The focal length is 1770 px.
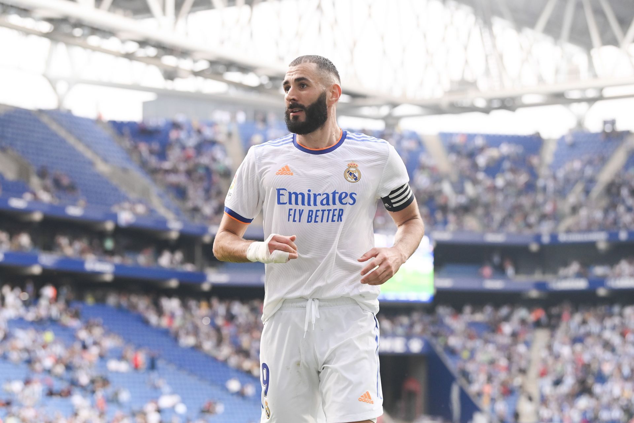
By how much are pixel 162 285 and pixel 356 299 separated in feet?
219

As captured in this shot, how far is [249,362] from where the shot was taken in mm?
64437

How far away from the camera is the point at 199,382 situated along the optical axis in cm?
6016

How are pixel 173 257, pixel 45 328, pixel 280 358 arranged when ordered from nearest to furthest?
1. pixel 280 358
2. pixel 45 328
3. pixel 173 257

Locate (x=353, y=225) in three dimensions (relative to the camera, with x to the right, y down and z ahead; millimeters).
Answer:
(207, 82, 10047)

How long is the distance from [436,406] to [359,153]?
2573 inches

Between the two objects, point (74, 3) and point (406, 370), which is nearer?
point (74, 3)

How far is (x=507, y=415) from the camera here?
6353 cm

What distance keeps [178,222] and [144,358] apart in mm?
15513

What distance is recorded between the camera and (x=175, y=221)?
7381 centimetres

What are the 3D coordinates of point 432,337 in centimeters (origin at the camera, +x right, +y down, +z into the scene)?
(494, 540, 7550)

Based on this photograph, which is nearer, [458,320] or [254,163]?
[254,163]

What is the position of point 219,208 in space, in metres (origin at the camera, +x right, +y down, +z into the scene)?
(-4.36, -0.13, 79.31)

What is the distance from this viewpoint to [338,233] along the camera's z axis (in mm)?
9906

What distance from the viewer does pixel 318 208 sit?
9.87 meters

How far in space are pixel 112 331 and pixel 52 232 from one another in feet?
26.3

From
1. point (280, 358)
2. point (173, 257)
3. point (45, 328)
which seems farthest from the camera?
point (173, 257)

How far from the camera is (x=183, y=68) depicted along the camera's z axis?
248 feet

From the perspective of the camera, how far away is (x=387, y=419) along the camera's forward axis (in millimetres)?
69125

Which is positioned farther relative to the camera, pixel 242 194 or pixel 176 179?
pixel 176 179

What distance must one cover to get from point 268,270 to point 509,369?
59559 millimetres

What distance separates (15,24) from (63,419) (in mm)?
24241

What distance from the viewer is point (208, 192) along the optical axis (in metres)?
80.0
